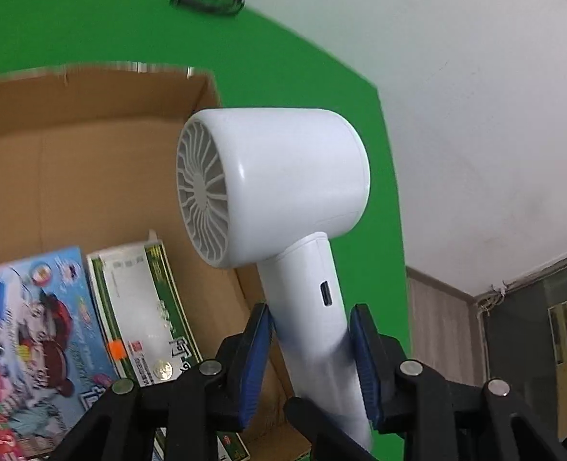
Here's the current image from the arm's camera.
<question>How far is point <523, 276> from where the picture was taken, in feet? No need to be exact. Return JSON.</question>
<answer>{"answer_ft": 5}</answer>
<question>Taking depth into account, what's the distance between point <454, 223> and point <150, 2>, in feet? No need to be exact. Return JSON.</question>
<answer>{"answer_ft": 5}</answer>
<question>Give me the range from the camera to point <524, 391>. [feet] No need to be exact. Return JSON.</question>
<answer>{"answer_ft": 4}</answer>
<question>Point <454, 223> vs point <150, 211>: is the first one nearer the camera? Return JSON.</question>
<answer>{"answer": false}</answer>
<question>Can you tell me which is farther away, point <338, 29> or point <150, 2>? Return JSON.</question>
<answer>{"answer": "point <338, 29>"}</answer>
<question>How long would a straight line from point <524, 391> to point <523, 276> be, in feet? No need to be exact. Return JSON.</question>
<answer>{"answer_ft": 3}</answer>
